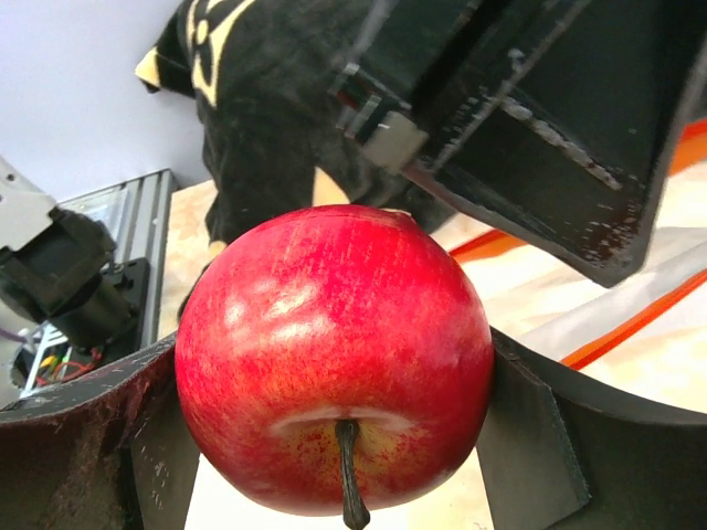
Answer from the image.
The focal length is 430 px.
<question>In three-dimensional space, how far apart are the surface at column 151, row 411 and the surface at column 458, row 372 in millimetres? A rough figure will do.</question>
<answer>~66 millimeters</answer>
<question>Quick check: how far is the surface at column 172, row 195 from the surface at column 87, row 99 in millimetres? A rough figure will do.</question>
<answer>~165 millimeters</answer>
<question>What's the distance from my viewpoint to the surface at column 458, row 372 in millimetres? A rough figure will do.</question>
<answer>~89 millimeters</answer>
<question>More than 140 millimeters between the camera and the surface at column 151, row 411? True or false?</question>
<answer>false</answer>
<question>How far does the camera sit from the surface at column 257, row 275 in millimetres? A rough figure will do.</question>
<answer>~88 millimeters</answer>
